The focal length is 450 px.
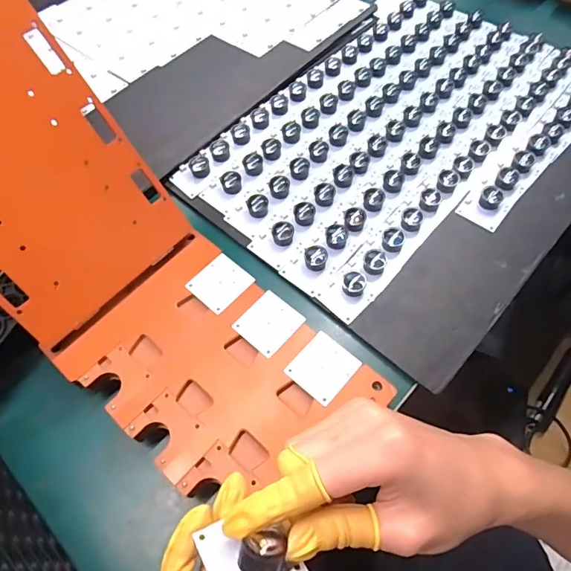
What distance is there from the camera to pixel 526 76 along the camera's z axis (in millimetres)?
573

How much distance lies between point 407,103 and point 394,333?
30.7 cm

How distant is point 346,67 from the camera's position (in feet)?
1.927

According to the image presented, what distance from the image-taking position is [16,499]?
13.42 inches

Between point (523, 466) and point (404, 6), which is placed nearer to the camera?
point (523, 466)

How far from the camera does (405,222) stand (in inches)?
18.24

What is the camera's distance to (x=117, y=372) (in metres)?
0.371

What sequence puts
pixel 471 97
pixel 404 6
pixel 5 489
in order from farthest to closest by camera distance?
pixel 404 6
pixel 471 97
pixel 5 489

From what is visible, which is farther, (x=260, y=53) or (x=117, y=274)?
(x=260, y=53)

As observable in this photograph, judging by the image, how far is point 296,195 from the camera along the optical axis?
49.0 cm

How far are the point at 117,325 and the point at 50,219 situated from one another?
0.331ft

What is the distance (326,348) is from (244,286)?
9.1 cm

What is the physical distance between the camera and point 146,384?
36.5cm

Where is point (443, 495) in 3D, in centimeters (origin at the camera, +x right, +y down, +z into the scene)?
(7.7, 10.3, 22.2)

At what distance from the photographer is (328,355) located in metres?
0.372

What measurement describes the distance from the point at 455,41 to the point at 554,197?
0.860 feet

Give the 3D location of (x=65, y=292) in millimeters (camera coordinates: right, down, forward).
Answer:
(-179, 6, 370)

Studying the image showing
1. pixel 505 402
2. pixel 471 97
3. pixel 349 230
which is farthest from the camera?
pixel 505 402

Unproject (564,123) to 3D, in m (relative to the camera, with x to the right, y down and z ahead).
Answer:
(0.324, -0.188, 0.526)

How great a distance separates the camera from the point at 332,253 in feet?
1.486

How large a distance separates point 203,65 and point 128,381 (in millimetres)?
435

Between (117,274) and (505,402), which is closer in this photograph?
(117,274)

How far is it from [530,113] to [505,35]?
0.149 meters
